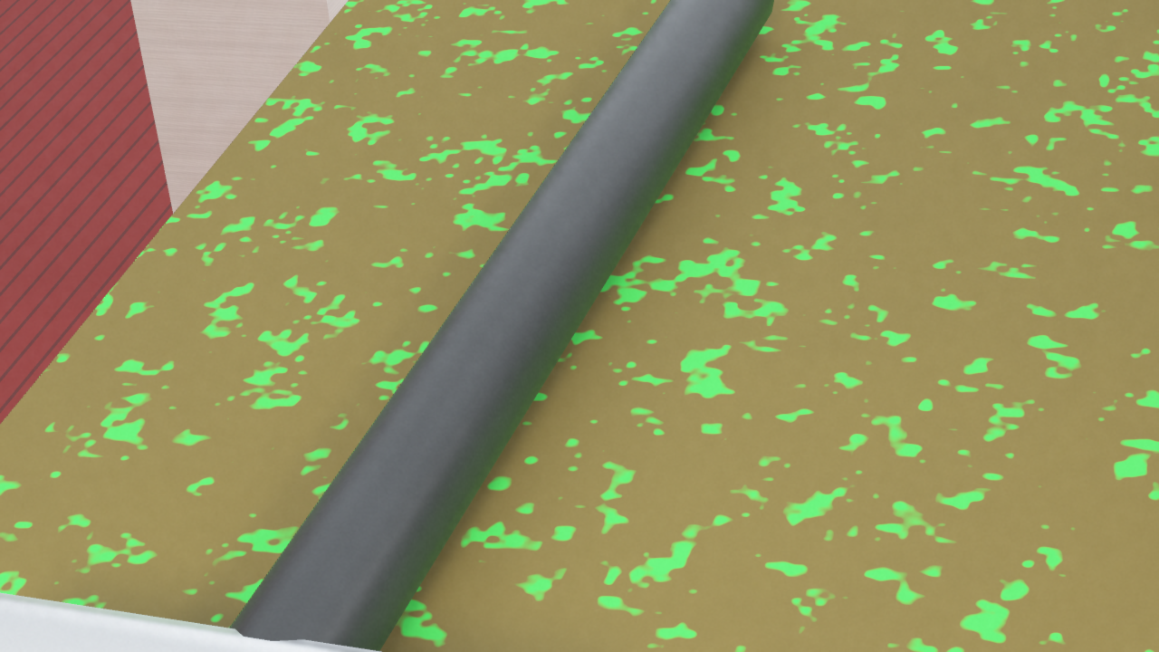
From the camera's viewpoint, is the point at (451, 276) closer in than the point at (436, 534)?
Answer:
nope
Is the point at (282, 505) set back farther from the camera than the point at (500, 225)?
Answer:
nope
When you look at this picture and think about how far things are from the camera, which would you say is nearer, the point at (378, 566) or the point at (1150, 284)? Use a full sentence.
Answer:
For the point at (378, 566) versus the point at (1150, 284), closer to the camera is the point at (378, 566).
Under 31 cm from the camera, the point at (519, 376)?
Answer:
nope
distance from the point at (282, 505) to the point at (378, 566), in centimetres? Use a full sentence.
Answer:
The distance separating the point at (282, 505) and the point at (378, 566) is roughly 6.0 cm.
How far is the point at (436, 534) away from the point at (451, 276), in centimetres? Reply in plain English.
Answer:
Straight-line distance, the point at (436, 534) to the point at (451, 276): 12.1 cm.
